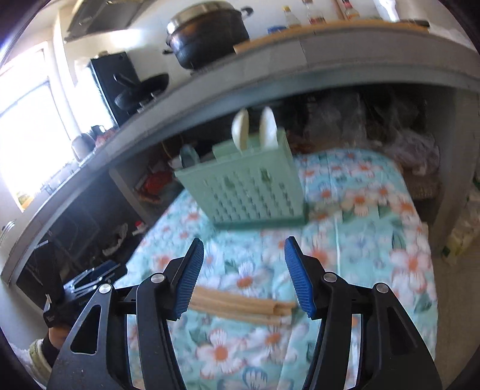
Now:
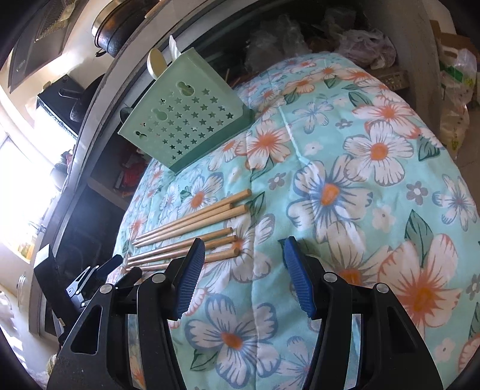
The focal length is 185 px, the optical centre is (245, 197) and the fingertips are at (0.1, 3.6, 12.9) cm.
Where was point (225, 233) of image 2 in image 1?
[267, 323]
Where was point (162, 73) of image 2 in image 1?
[249, 151]
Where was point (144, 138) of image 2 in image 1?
[201, 192]
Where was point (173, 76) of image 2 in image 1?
[259, 160]
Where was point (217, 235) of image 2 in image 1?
[260, 322]
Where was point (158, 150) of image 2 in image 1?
[209, 206]
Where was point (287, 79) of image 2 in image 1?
[346, 184]
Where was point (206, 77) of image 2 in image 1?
[288, 174]
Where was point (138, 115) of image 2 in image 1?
[204, 173]
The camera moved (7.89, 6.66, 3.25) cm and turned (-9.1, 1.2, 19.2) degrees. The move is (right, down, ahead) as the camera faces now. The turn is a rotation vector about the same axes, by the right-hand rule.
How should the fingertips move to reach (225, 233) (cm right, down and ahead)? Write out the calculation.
Same point in image 1: (267, 323)
Lens distortion: too large to triangulate
Depth by eye ~ 15.3 cm
Right of the camera = (x - centre x) * depth / focal length = (225 - 245) * 15.3 / 185 = -1.7 cm
Down from the camera = (y - centre y) * depth / focal length = (233 - 197) * 15.3 / 185 = 3.0 cm
From the fingertips = (right, down, depth) - fingertips = (-1.7, 3.0, 15.3) - (0.1, 3.6, 12.9) = (-1.8, -0.6, 2.4) cm
Is that point where the fingertips would close? no
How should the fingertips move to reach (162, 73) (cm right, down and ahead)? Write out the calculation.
Same point in image 1: (249, 151)
Lens distortion: too large to triangulate
Depth by eye ~ 17.0 cm
Right of the camera ~ -10.1 cm
Down from the camera ~ -15.0 cm
From the fingertips = (right, down, depth) - fingertips = (-10.1, -15.0, 17.0) - (0.1, 3.6, 12.9) = (-10.2, -18.6, 4.1) cm
Is that point where the fingertips would close? no
